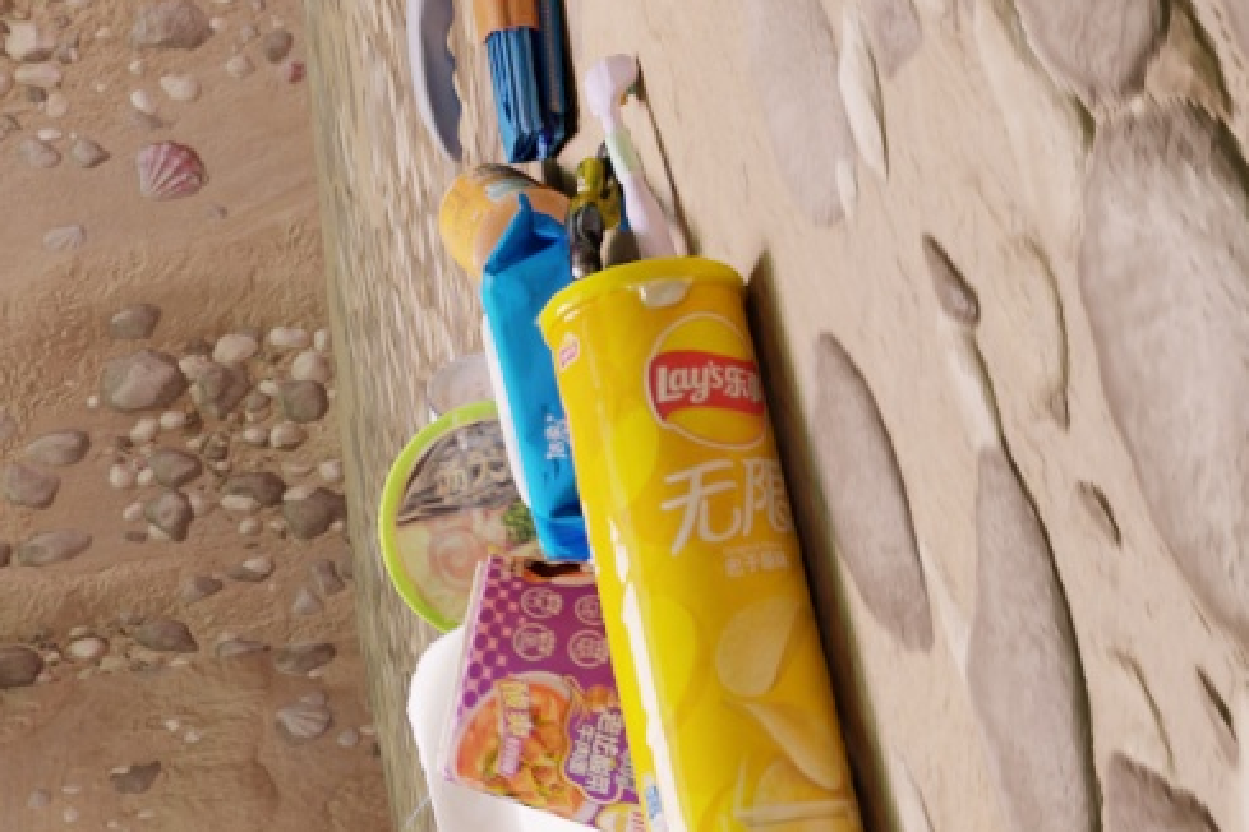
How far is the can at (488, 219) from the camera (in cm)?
114.8
